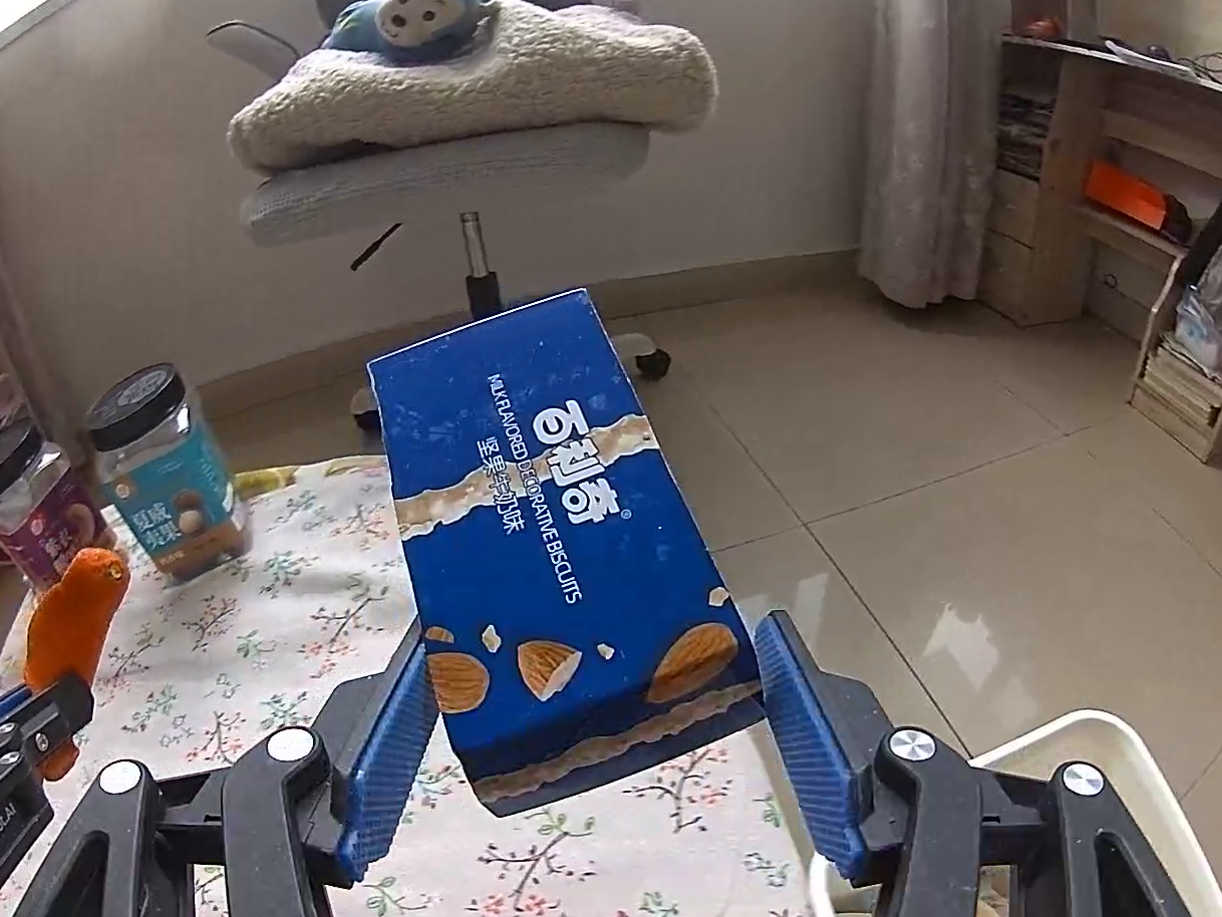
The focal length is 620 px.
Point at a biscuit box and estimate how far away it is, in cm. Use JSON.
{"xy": [592, 651], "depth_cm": 10.1}
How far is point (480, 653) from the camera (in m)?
0.10
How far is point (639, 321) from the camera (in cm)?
135.5
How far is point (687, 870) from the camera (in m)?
0.24
